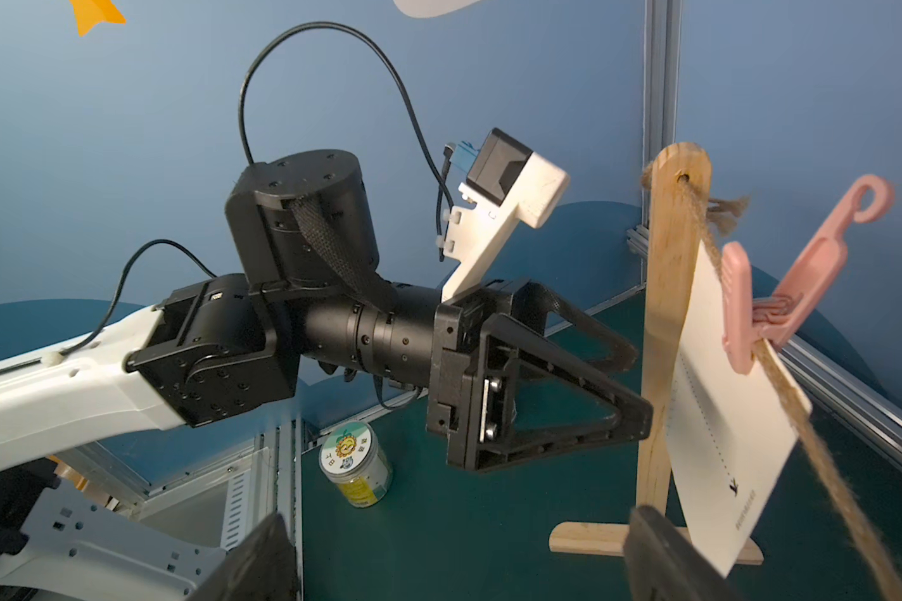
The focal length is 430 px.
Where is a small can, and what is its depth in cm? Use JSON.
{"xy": [356, 467], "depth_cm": 57.6}
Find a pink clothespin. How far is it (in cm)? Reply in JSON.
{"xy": [771, 318], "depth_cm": 16.0}
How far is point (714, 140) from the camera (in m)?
0.58
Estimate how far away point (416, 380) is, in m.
0.24
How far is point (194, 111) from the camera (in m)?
0.47
